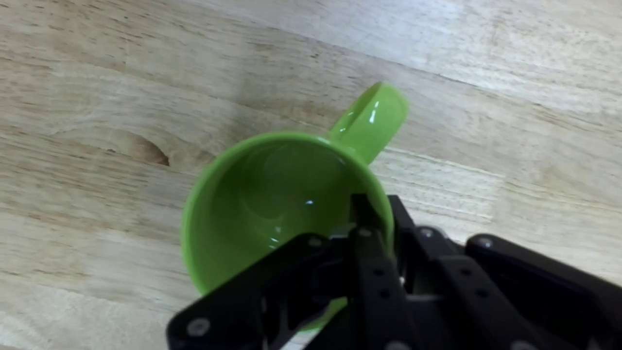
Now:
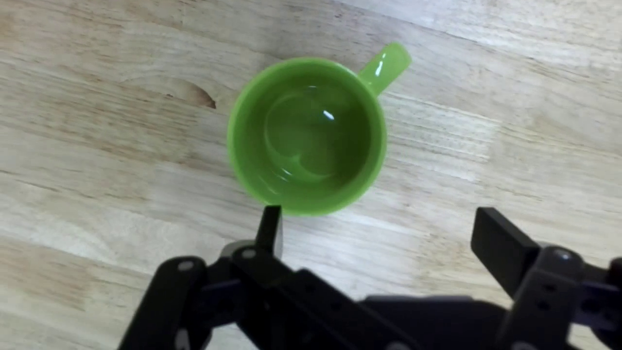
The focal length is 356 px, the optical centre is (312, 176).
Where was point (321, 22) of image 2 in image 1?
[294, 64]
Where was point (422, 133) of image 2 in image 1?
[415, 190]
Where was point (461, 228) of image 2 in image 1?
hidden
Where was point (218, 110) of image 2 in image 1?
[173, 168]
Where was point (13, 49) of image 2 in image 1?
out of view
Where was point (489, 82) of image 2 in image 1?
[490, 132]
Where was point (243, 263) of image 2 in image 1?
on the gripper
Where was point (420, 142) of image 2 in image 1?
[413, 201]
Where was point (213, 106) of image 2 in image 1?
[165, 162]
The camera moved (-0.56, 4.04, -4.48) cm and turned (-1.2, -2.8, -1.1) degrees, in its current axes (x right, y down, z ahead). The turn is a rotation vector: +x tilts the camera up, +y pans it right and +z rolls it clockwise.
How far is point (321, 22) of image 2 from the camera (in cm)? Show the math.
In image 1: (294, 64)
Lens distortion: small
Without the rotation = (294, 64) rotated by (1.2, 2.8, 1.1) degrees = (314, 56)
Parallax in y = 56 - 22 = 34 px
Pixels from centre = 56 - 176 = -120 px
Depth = (focal length × move down - pixels from centre × move ahead) / parallax = (356 × 4.04 - (-120) × (-4.48)) / 34 = (1438.24 - 537.6) / 34 = 900.64 / 34 = 26.5 cm
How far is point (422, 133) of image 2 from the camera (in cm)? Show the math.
In image 1: (415, 190)
Lens distortion: small
Without the rotation = (415, 190) rotated by (1.2, 2.8, 1.1) degrees = (434, 185)
Parallax in y = 185 - 133 = 52 px
Pixels from centre = 185 - 176 = 9 px
Depth = (focal length × move down - pixels from centre × move ahead) / parallax = (356 × 4.04 - 9 × (-4.48)) / 52 = (1438.24 - (-40.32)) / 52 = 1478.56 / 52 = 28.4 cm
